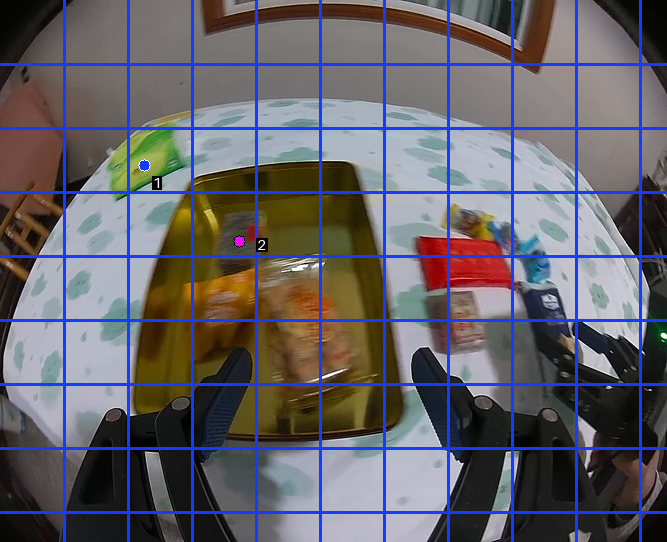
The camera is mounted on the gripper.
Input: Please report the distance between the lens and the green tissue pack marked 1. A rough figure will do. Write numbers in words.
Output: two hundred seventy-seven millimetres
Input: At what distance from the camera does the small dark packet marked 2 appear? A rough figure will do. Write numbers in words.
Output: two hundred nine millimetres
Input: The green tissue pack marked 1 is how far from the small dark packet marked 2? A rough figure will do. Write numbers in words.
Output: two hundred fifty-four millimetres
